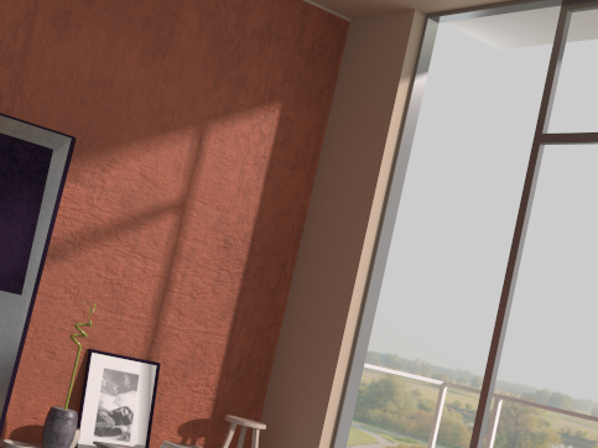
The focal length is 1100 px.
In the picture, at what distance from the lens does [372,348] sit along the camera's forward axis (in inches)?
909

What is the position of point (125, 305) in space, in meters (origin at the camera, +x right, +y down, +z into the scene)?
(-0.96, 0.45, 6.06)

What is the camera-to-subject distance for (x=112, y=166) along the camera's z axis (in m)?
5.96

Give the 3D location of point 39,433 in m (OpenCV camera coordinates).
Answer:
(-1.39, 1.12, 5.77)

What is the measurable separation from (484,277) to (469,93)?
12.9ft

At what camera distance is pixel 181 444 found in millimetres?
5989

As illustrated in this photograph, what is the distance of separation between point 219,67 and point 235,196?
0.76 meters

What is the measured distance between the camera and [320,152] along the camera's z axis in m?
6.85

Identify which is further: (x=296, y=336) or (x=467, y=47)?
(x=467, y=47)

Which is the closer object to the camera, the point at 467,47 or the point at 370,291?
the point at 370,291

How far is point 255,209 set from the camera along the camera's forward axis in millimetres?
6572

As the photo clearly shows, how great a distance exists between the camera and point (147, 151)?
6100 millimetres

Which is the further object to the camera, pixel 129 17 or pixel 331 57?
pixel 331 57

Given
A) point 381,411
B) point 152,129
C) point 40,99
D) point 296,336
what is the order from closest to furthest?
point 40,99, point 152,129, point 296,336, point 381,411

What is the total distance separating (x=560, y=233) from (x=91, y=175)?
1862cm

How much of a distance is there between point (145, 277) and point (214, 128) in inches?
38.1

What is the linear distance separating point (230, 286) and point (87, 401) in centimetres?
113

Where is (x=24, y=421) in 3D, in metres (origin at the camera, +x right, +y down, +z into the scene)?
(-1.45, 1.05, 5.72)

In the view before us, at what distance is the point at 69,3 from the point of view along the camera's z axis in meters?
5.76

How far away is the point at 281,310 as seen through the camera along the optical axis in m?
6.73

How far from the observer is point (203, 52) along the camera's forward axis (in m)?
6.29

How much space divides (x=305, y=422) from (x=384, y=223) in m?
1.24

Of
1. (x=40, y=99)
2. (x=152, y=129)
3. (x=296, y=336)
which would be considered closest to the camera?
(x=40, y=99)
